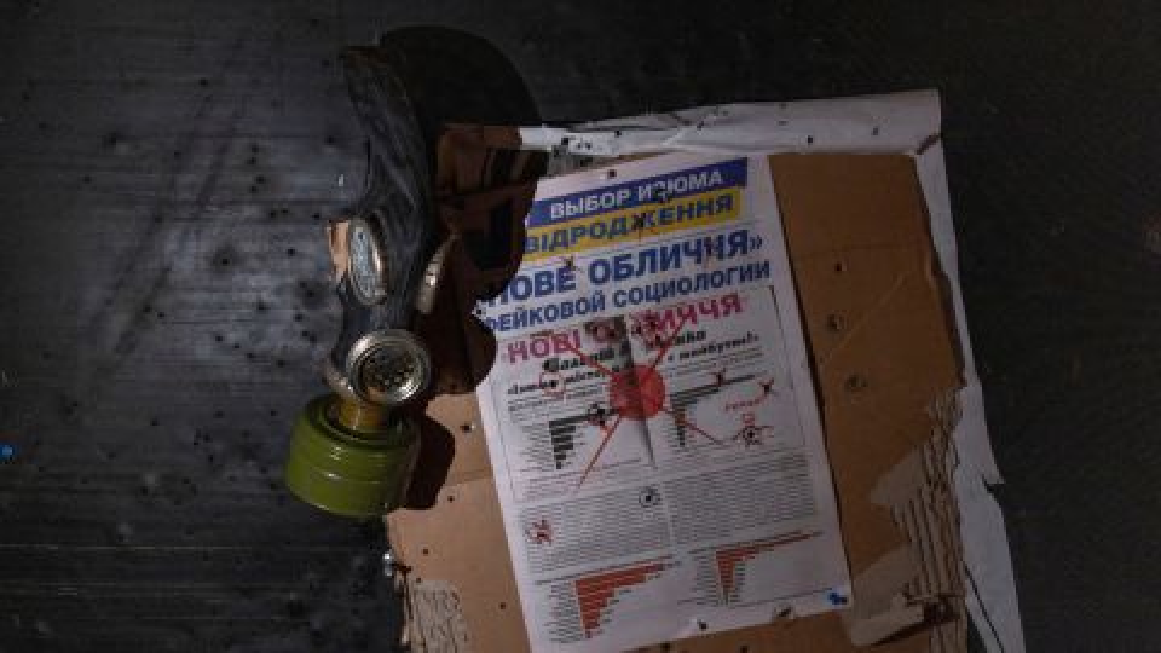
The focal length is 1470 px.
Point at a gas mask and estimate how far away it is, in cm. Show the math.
Pixel: (407, 262)
Opposite edges: (349, 513), (460, 35)
Apparent size = sqrt((460 - 349)^2 + (513 - 35)^2) = 491 px
Actual size: about 39.0 cm
Depth = focal length * actual size / apparent size = 1470 * 39.0 / 491 = 116.8 cm
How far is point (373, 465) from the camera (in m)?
1.16
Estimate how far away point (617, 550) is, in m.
1.26
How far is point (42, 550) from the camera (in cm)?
128.6
